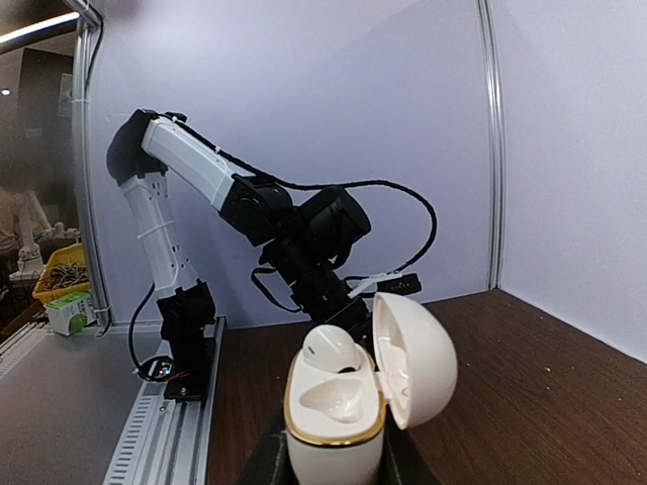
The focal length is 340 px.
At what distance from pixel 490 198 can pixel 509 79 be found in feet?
1.076

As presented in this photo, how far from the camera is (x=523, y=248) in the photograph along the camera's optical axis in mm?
785

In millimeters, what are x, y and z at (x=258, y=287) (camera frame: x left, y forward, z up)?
(156, 749, -105)

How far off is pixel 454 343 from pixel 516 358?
0.122 m

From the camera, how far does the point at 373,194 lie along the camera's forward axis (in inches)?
30.55

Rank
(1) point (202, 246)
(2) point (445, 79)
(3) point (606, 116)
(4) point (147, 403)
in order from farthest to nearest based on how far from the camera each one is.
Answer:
(2) point (445, 79) → (1) point (202, 246) → (3) point (606, 116) → (4) point (147, 403)

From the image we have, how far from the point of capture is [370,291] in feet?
1.361

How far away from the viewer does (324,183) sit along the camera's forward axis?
74.7cm

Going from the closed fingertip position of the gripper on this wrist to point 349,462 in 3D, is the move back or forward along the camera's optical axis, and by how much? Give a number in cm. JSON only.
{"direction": "back", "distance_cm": 3.4}

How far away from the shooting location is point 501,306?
2.396 feet

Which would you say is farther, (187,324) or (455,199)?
(455,199)

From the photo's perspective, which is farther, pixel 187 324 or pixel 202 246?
pixel 202 246

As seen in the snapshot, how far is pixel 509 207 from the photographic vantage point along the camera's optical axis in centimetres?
82.9

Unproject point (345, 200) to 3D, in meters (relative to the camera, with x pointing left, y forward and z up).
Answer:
(-0.018, 0.378, 0.044)

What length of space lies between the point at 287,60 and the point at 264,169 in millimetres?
250

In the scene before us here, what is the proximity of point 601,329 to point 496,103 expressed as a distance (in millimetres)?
616

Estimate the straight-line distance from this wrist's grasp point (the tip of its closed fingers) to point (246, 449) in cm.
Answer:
35.0

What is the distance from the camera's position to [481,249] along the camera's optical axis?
2.875 feet

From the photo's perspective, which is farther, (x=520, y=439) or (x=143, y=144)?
(x=143, y=144)

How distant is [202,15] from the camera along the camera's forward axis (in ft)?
2.014

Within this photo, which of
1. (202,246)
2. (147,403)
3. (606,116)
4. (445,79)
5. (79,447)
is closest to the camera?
(79,447)

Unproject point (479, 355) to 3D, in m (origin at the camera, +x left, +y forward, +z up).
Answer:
(-0.267, 0.543, -0.203)

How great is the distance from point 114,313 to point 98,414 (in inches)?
14.09

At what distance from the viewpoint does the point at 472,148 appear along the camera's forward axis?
2.673 feet

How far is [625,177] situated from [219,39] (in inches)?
34.18

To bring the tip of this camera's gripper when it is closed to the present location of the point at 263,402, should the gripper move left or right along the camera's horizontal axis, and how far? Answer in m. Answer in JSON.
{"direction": "left", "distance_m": 0.096}

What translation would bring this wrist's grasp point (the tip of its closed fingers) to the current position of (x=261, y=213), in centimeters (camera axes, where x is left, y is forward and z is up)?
(7.8, 29.3, 8.5)
